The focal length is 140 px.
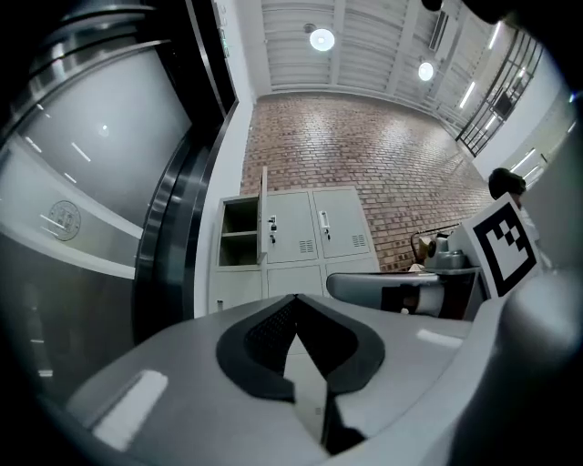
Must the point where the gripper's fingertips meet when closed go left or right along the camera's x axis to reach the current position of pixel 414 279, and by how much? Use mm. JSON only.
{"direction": "right", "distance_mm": 77}

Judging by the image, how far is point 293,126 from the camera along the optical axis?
1.799 m

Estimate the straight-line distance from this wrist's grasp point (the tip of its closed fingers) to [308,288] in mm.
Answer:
573

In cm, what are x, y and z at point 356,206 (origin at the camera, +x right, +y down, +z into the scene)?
(39.6, -15.7, 79.0)

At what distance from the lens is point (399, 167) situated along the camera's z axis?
1466mm

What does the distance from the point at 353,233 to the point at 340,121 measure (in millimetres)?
2216

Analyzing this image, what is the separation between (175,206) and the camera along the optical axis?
62.7 centimetres

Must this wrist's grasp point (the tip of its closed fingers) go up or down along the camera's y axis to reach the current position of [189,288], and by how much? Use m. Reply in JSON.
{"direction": "down", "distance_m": 0.201}

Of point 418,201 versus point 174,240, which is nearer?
point 174,240

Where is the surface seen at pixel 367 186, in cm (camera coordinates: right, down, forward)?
(82.2, -49.8, 135.0)

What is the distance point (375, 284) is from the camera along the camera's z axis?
0.091 meters

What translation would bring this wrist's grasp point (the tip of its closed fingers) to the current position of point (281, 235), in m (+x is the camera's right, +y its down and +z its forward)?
(-0.063, -0.034, 0.630)

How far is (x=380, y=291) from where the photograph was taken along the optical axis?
0.287 ft

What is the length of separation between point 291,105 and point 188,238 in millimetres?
3001

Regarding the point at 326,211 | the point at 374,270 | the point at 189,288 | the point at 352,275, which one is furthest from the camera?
the point at 326,211

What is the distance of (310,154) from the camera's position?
1547 millimetres

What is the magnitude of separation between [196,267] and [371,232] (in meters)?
1.342

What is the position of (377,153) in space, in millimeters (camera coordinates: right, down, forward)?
(1170, -1076, 1556)

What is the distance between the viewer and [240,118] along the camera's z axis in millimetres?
1411

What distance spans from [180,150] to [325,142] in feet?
5.444

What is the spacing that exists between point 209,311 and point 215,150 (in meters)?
1.029

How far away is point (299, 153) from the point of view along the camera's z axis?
5.108 ft

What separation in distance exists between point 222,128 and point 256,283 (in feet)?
3.960

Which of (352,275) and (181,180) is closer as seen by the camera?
(352,275)

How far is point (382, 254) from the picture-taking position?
108.4 centimetres

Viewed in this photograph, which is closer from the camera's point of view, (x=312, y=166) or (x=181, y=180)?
(x=181, y=180)

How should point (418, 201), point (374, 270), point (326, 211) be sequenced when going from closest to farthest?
point (374, 270)
point (326, 211)
point (418, 201)
